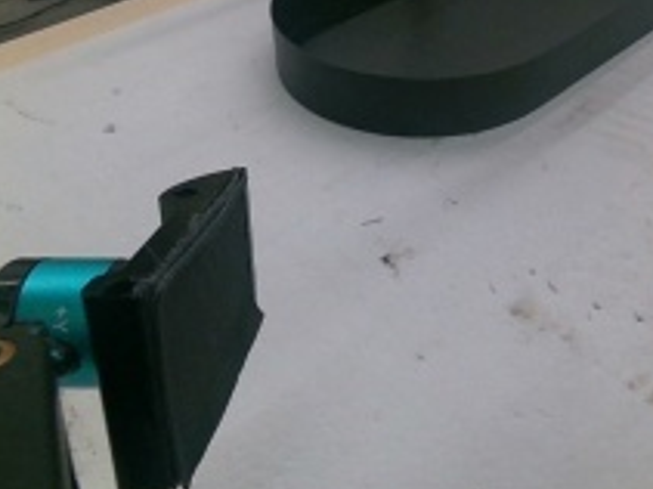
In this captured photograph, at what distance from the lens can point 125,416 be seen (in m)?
0.081

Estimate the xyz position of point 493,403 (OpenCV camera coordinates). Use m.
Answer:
(0.050, 0.047, 0.199)

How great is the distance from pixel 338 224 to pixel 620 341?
0.110m

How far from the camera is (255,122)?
31.6cm

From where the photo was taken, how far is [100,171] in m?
0.298

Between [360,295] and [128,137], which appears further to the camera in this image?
[128,137]

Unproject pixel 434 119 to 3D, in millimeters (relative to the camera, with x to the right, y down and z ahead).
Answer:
(48, -55, 289)

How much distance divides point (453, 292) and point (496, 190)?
0.192ft

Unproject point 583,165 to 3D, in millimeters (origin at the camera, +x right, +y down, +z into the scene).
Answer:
(109, -33, 273)

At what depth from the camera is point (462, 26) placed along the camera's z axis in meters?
0.369

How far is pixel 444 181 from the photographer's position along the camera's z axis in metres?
0.274

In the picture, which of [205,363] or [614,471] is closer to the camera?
[205,363]

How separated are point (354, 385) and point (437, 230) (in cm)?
7.4

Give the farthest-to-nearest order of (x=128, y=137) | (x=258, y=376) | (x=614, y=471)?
(x=128, y=137) → (x=258, y=376) → (x=614, y=471)

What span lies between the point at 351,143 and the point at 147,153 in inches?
3.55

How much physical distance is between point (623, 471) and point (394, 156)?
157 millimetres

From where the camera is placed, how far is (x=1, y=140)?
32.1 centimetres

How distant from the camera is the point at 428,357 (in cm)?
21.3

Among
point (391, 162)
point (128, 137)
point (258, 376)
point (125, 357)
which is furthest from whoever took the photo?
point (128, 137)

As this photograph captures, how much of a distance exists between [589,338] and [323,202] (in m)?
0.115

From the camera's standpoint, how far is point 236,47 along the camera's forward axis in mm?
369

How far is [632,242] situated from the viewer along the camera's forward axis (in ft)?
0.784

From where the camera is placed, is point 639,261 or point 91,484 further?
point 639,261
